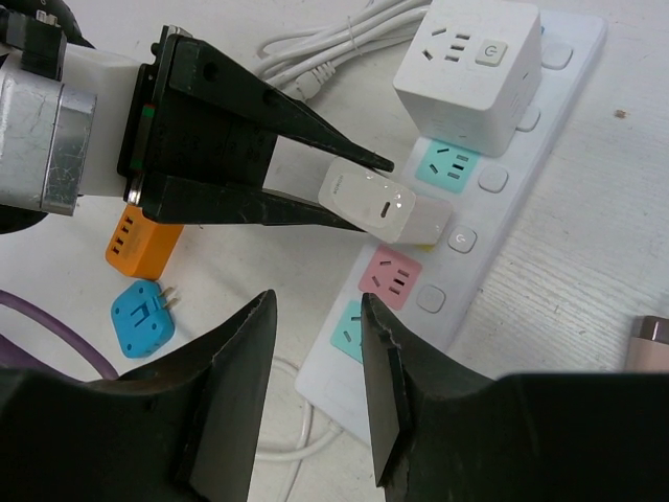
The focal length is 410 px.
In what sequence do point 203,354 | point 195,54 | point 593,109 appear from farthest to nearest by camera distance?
point 593,109, point 195,54, point 203,354

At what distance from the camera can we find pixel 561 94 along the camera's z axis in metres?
0.25

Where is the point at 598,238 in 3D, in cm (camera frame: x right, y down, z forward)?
(16.2, -1.1, 24.9)

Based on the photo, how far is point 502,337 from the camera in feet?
0.86

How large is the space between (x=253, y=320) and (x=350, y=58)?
28.1cm

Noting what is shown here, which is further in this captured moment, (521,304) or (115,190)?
(521,304)

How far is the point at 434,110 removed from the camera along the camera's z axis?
0.751 feet

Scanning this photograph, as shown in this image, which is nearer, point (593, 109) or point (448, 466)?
point (448, 466)

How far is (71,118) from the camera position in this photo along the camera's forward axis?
12.7cm

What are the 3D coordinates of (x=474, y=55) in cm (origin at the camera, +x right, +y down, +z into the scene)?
(7.1, -10.3, 20.8)

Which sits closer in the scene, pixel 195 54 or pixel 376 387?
pixel 376 387

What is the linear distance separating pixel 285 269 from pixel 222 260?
6.9cm

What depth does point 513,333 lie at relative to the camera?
26.1cm

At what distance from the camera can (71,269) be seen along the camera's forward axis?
46.4 cm

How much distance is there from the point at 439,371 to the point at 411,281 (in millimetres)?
187

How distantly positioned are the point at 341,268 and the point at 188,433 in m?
0.26

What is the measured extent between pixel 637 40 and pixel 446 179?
0.487 ft

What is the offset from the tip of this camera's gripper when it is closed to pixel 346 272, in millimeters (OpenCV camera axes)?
(15, -5, 168)

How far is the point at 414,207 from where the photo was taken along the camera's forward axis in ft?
0.65

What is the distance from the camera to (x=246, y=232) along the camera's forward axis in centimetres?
36.5

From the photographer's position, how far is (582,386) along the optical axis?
3.3 cm

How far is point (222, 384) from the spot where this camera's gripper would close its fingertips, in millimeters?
70

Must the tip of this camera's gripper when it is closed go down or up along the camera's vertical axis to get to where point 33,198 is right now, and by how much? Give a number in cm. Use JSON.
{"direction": "up", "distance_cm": 3.5}

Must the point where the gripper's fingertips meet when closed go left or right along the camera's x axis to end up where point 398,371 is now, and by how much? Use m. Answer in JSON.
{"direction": "right", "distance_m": 0.019}

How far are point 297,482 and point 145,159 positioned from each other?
0.25 m

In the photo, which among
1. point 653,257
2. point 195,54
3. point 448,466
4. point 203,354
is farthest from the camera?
point 653,257

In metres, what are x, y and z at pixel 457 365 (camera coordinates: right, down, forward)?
(0.026, 0.023, 0.085)
